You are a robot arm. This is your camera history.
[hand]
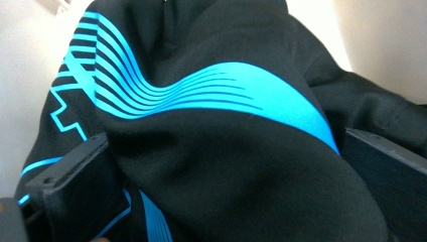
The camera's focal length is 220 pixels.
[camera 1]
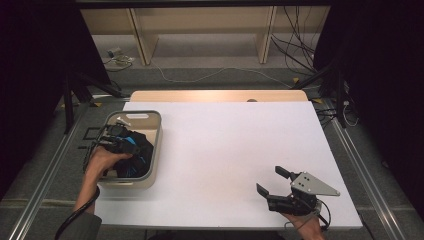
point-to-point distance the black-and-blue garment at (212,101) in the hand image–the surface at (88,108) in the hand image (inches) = 2.2
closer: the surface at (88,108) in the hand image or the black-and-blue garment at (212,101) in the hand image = black-and-blue garment at (212,101) in the hand image
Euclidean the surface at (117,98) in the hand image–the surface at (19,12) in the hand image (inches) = 4.5
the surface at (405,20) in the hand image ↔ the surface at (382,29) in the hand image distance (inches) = 0.7
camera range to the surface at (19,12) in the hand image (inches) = 5.3
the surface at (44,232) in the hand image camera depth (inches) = 2.3
